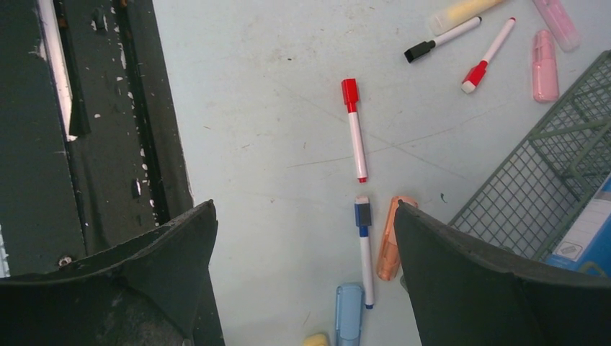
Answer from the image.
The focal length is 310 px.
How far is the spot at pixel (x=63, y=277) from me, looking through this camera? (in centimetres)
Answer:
6.5 centimetres
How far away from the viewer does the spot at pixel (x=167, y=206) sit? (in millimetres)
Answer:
285 millimetres
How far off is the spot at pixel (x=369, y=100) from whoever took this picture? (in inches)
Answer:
12.9 inches
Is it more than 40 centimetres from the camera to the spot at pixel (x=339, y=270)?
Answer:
no
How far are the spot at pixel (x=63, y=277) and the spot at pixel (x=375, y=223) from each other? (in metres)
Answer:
0.282 metres
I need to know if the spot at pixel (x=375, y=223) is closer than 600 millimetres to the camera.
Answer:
yes
